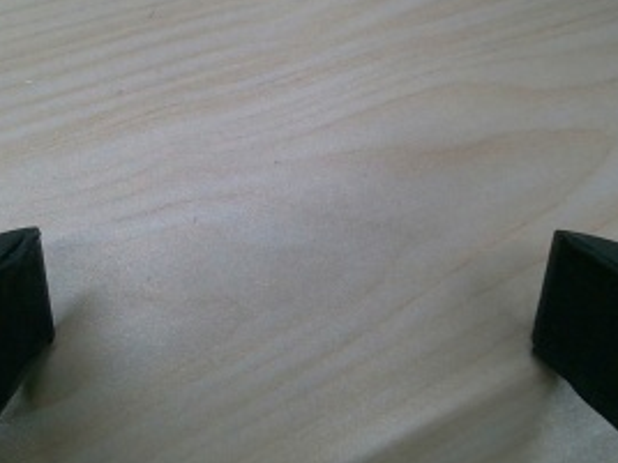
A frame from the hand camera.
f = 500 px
**Question:** Compute the depth of pixel (439, 312) in camera coordinates. (Unit: cm) Format: JSON
**Answer:** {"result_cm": 10.3}

**Question:** How far does the camera sit from pixel (556, 401), in cm? Format: JSON
**Answer:** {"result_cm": 9.8}

**Question:** Tell me the distance from the viewpoint to pixel (614, 335). (Unit: cm) Format: JSON
**Answer:** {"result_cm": 7.4}

**Question:** Range to pixel (86, 226), in cm? Format: JSON
**Answer:** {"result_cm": 10.2}

**Question:** Give me the depth of pixel (88, 413). (Unit: cm) Format: JSON
**Answer:** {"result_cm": 8.7}

**Question:** How far from pixel (556, 401) is pixel (86, 226), in cm? Format: JSON
**Answer:** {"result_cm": 9.8}

**Question:** Please give distance of pixel (153, 369) from pixel (614, 335). (Unit: cm) Format: JSON
**Answer:** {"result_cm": 7.4}

**Question:** Distance of pixel (153, 369) from the lens, in cm? Format: JSON
**Answer:** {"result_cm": 9.2}

